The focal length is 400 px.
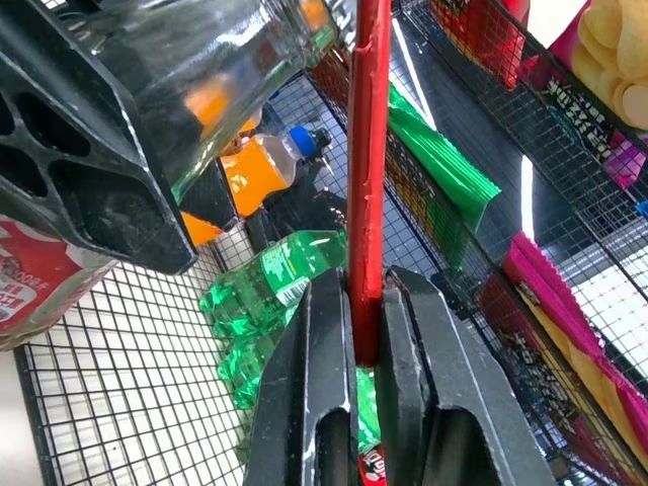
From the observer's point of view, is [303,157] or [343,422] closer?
[343,422]

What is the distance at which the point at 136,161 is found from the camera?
6.9 centimetres

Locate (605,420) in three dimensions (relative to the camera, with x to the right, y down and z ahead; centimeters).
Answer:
(13.3, 8.3, 18.3)

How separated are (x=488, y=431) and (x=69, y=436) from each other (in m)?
0.179

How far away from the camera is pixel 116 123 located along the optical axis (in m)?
0.068

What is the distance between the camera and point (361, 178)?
3.03 inches

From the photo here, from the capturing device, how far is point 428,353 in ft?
0.216

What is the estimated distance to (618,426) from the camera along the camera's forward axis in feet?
0.584

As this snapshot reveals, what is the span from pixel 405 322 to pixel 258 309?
269 millimetres

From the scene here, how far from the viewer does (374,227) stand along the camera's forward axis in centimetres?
7.8

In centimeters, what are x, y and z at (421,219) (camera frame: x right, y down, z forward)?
(9.0, -1.9, 35.2)

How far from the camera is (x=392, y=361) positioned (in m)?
0.067

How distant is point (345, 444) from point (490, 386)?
24 mm

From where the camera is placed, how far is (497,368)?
0.065 meters

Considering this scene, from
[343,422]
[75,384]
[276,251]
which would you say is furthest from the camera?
[276,251]

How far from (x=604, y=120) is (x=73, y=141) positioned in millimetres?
318

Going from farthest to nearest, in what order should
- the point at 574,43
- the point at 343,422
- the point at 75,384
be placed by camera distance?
the point at 574,43 > the point at 75,384 > the point at 343,422

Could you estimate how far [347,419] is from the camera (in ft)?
0.197

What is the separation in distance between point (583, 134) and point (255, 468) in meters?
0.342

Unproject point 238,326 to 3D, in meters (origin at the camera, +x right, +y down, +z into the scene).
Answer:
(-0.067, 0.072, 0.334)

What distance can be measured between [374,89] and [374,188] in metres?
0.019

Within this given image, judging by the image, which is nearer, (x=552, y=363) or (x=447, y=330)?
(x=447, y=330)

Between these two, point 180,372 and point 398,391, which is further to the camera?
point 180,372
